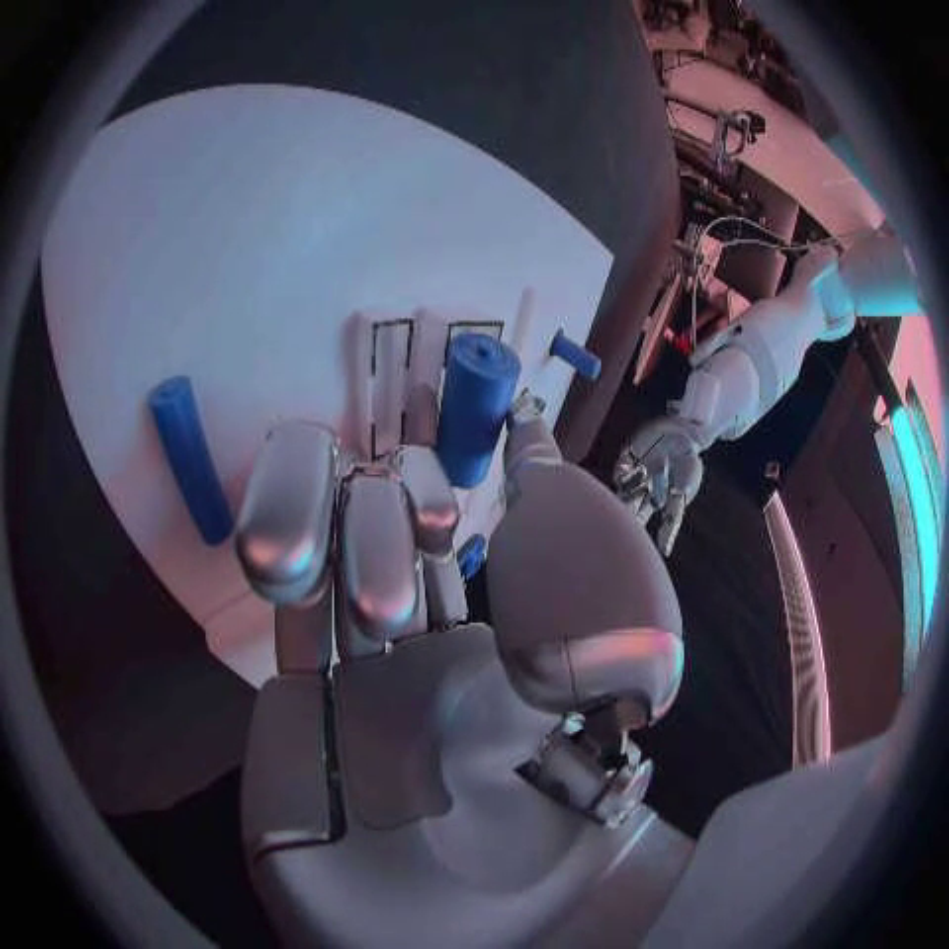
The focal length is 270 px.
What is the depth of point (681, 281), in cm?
109.1
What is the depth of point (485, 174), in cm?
9.7
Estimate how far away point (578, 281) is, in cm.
20.2
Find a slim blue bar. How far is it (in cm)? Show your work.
Location: (584, 364)
Endpoints: (554, 340), (598, 373)
Size in pixels = sqrt((598 - 554)^2 + (373 - 340)^2) = 55 px
Actual size ≈ 4.3 cm
Distance from the camera = focal length * actual size / size in pixels = 270 * 4.3 / 55 = 21.1 cm
